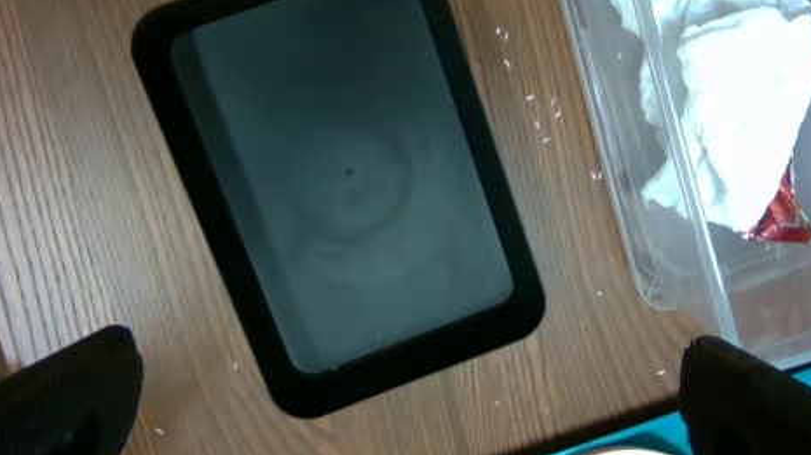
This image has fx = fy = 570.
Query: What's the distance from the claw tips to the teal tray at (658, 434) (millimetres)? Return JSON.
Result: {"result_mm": 421}
